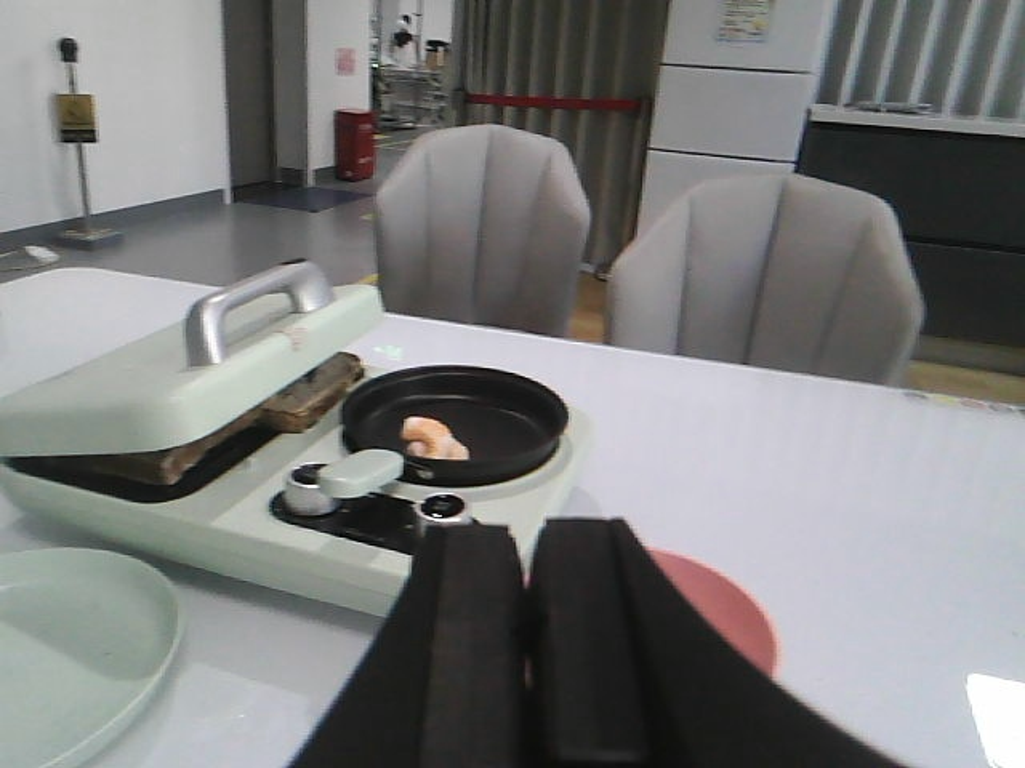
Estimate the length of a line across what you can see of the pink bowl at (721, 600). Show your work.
Actual span: about 7.7 cm
Edge pixels: (674, 553), (777, 656)
Apparent span = sqrt((777 - 674)^2 + (656 - 553)^2) = 146 px
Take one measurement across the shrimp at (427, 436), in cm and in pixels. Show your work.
Actual span: about 3.7 cm
Edge pixels: (400, 435), (455, 439)
Apparent span = sqrt((455 - 400)^2 + (439 - 435)^2) = 55 px
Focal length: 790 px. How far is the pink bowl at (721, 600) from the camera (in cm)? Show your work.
Distance = focal length * actual span / apparent span = 790 * 7.7 / 146 = 41.7 cm
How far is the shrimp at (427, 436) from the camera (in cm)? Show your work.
Distance = focal length * actual span / apparent span = 790 * 3.7 / 55 = 53.1 cm
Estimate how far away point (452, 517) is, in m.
0.433
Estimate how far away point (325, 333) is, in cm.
56.2
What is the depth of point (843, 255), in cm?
124.9
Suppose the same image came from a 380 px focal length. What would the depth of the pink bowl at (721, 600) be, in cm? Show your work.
Distance = focal length * actual span / apparent span = 380 * 7.7 / 146 = 20.0 cm
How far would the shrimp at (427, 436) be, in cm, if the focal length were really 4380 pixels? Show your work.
Distance = focal length * actual span / apparent span = 4380 * 3.7 / 55 = 294.7 cm
